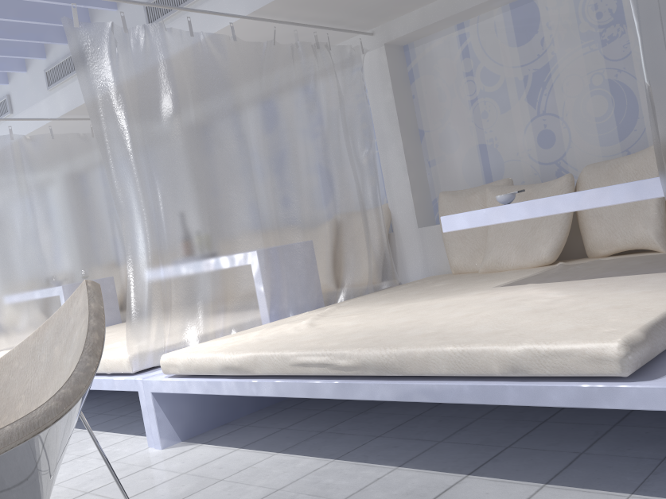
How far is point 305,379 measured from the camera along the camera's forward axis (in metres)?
2.36

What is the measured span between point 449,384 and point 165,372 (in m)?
1.40

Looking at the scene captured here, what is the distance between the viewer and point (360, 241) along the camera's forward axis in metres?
4.10

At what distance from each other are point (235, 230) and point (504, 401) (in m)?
1.97

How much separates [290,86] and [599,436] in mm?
2476

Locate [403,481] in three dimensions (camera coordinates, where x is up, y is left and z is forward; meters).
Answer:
(-0.69, -0.21, 2.11)

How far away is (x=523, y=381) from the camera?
1799mm

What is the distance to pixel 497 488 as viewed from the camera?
192 cm

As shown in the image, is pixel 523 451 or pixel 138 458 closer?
pixel 523 451

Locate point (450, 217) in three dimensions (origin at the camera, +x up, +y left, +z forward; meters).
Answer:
(0.13, -0.47, 2.80)

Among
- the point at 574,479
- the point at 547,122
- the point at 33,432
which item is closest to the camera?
the point at 33,432

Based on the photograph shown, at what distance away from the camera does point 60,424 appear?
158 cm

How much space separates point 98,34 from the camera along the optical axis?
304cm

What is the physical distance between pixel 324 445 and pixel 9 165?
11.4 feet

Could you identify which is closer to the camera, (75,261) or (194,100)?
(194,100)

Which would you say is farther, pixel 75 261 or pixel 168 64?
pixel 75 261

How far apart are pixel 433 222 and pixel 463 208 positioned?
1.57 ft

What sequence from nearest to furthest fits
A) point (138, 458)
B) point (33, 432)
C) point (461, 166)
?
point (33, 432) → point (138, 458) → point (461, 166)

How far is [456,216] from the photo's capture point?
9.14ft

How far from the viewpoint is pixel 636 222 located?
3.29m

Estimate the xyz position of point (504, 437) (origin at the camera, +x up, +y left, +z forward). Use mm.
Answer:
(-617, -564, 2325)

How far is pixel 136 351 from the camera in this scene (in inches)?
121

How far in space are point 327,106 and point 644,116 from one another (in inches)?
66.9
